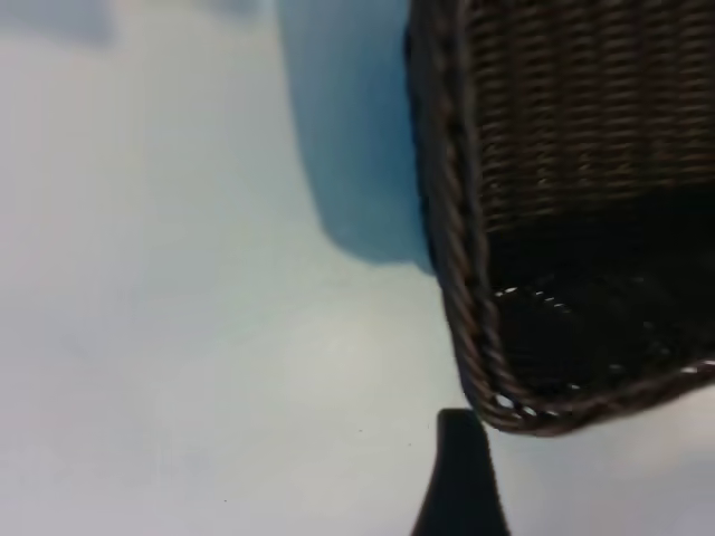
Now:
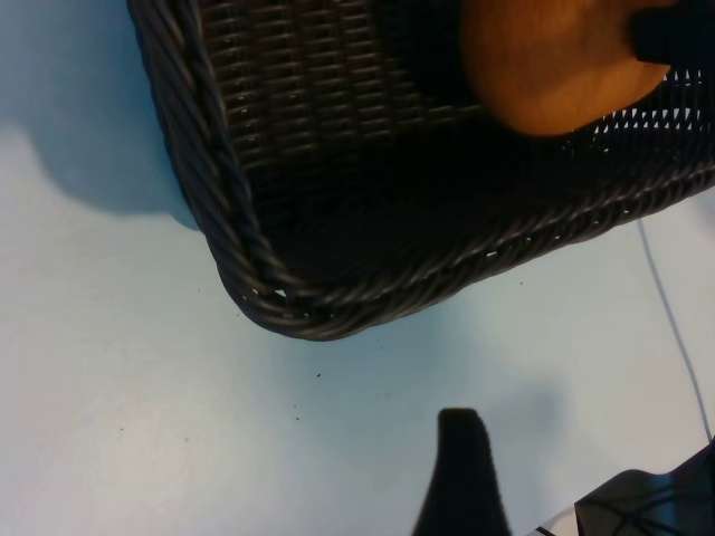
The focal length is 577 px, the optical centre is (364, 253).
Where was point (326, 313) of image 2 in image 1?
moved
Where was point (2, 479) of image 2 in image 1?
out of view
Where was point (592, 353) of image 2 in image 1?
out of view
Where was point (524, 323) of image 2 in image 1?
out of view
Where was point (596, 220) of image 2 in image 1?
out of view
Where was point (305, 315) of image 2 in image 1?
moved
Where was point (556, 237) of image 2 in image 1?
out of view
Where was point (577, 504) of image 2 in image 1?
out of view
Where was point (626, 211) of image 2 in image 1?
out of view
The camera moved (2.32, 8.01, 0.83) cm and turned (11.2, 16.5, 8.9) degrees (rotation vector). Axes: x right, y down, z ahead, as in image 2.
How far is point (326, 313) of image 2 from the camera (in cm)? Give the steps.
Same point in image 1: it moved, so can't triangulate
Estimated depth ≈ 12.1 cm
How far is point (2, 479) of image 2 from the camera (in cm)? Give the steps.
Same point in image 1: out of view, so can't triangulate
Estimated depth ≈ 13.4 cm
